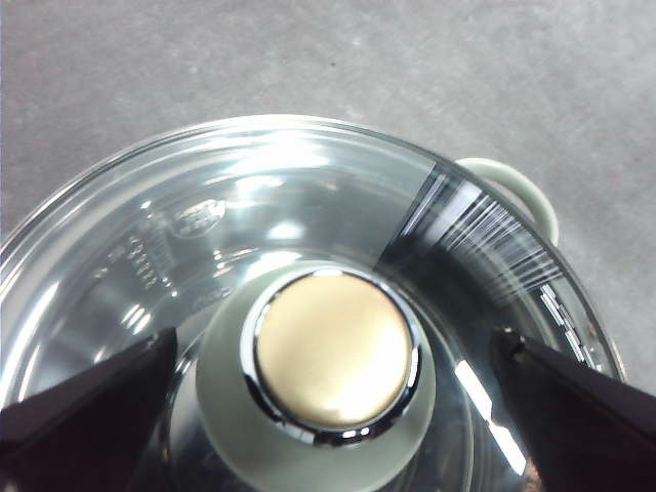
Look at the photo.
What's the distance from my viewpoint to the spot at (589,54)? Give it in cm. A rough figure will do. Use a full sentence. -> Along the camera's viewing axis, the spot at (589,54) is 51 cm out.
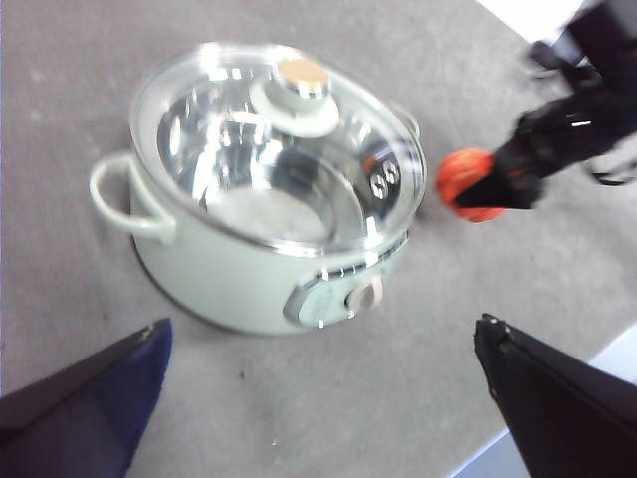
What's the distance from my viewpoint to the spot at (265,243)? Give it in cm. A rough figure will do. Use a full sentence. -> Along the camera's viewing axis, the spot at (265,243) is 30 cm out.
